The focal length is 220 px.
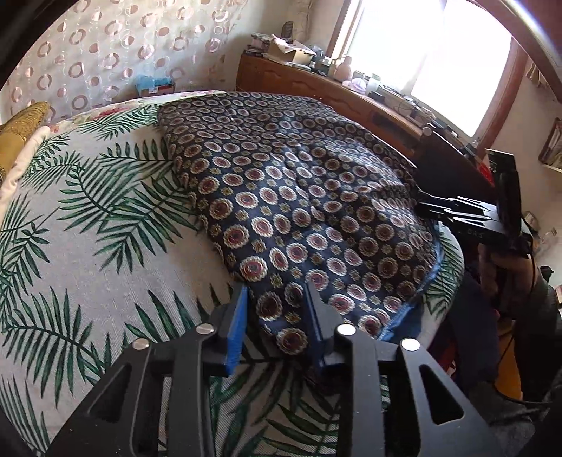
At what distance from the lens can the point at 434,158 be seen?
0.525 meters

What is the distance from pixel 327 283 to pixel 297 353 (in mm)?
47

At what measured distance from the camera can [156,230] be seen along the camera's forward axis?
13.5 centimetres

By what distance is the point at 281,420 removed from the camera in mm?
83

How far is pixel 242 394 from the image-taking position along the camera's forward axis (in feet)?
0.293

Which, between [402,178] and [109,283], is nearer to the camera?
[109,283]

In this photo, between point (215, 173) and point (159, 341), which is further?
point (215, 173)

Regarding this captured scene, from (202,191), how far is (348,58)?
1702 mm

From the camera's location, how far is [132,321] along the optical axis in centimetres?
9.5

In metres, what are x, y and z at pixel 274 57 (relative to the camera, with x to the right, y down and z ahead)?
(-0.008, -1.458, 1.329)

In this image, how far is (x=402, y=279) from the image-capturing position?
0.134 metres

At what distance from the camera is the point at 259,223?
0.457 ft

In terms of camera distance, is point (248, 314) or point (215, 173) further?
point (215, 173)

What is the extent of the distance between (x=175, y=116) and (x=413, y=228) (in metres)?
0.276

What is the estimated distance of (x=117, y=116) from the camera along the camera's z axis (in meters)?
0.226

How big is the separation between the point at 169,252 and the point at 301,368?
0.107m

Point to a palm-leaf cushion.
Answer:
[87, 229]

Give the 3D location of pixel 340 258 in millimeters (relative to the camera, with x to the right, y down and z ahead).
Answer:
(45, 15, 144)
